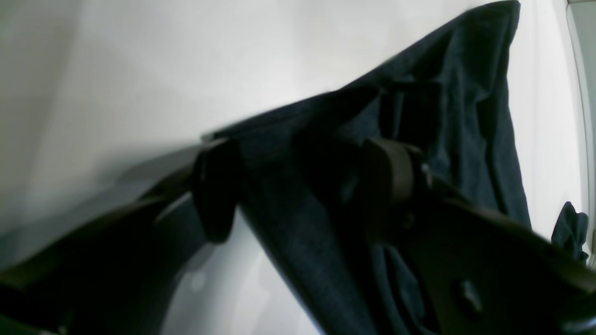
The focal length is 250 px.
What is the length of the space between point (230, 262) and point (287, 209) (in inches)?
1.35

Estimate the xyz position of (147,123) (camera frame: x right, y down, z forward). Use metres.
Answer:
(-0.062, -0.018, 0.101)

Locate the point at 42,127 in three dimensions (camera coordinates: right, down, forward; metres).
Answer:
(-0.089, -0.015, 0.085)

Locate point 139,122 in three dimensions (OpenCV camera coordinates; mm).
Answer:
(-65, -19, 99)

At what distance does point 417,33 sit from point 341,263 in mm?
162

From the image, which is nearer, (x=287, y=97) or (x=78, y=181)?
(x=78, y=181)

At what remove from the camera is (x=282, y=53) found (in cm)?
12.8

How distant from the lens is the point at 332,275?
135mm

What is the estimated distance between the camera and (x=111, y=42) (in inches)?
3.64

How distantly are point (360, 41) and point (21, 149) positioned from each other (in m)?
0.162

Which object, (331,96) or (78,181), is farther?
(331,96)

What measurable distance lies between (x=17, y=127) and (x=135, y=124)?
34mm

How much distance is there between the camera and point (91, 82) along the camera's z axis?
91 mm

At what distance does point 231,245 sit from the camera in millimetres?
110

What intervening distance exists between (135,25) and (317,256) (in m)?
0.128

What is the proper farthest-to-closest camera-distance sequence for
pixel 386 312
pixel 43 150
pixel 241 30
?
pixel 386 312, pixel 241 30, pixel 43 150

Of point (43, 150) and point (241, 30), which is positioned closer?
point (43, 150)

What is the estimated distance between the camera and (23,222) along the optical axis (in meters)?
0.084

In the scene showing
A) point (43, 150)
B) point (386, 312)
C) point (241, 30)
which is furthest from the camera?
point (386, 312)

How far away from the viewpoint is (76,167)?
90 millimetres

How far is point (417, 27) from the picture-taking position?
178 mm

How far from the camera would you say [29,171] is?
3.31 inches

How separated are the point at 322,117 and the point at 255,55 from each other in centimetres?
4.4
